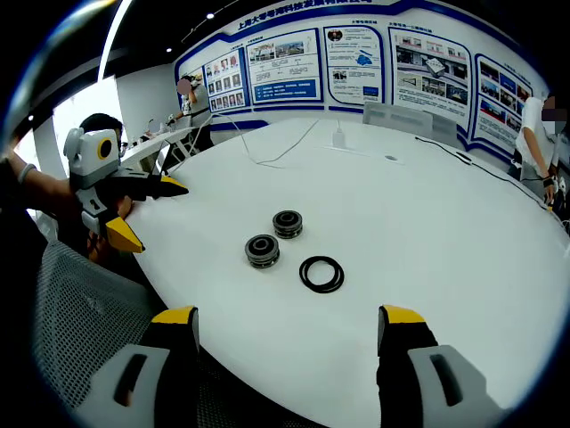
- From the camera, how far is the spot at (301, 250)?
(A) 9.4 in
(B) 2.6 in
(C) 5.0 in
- (A) 9.4 in
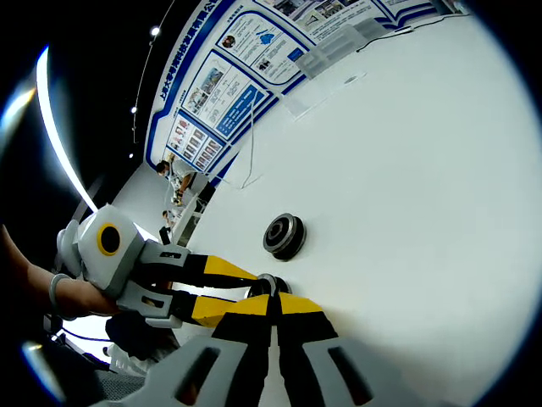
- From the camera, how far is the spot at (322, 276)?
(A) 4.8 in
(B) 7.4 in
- (A) 4.8 in
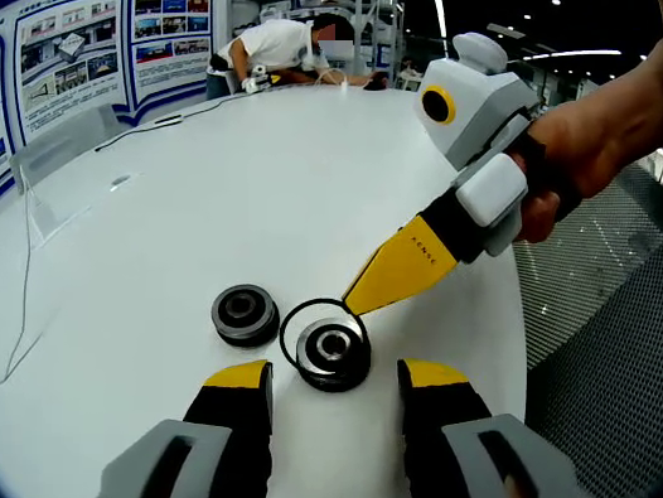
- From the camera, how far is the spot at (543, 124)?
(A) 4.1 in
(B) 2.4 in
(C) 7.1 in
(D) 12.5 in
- (A) 4.1 in
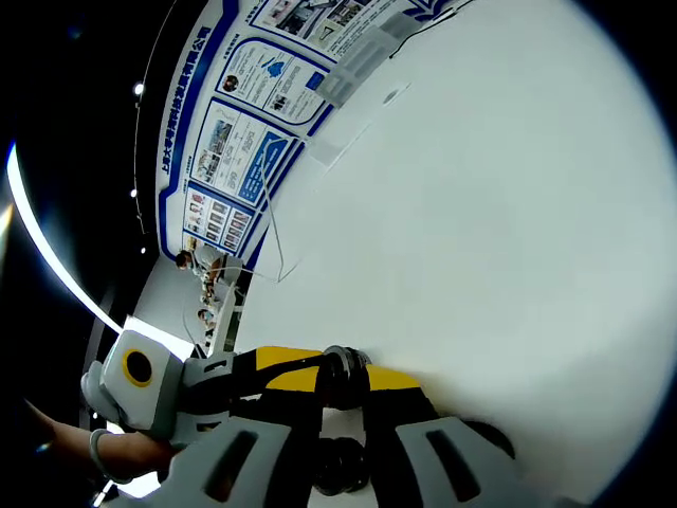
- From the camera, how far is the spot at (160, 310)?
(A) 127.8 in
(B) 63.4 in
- (A) 127.8 in
